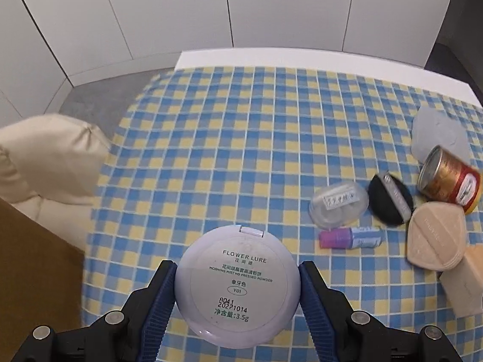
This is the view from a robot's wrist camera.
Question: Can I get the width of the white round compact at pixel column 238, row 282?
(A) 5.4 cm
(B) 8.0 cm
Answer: A

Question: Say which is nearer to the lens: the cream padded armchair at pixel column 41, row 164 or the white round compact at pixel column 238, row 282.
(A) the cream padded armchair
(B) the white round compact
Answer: B

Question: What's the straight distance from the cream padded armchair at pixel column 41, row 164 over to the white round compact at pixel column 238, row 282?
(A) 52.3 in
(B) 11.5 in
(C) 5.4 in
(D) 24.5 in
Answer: B

